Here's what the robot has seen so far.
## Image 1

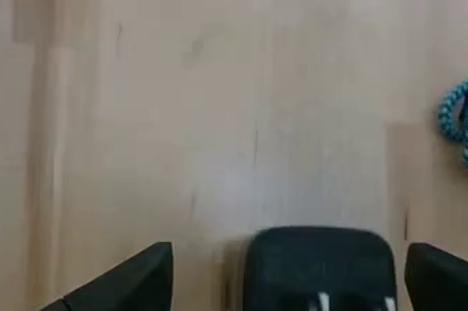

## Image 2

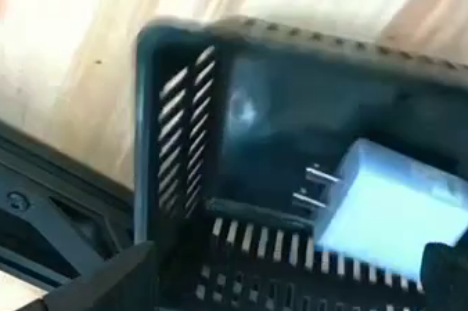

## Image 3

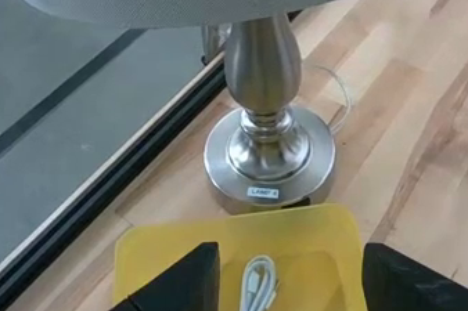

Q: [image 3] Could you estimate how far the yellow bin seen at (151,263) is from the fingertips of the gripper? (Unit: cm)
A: 28.0 cm
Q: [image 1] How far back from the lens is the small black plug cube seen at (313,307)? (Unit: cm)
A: 8.2 cm
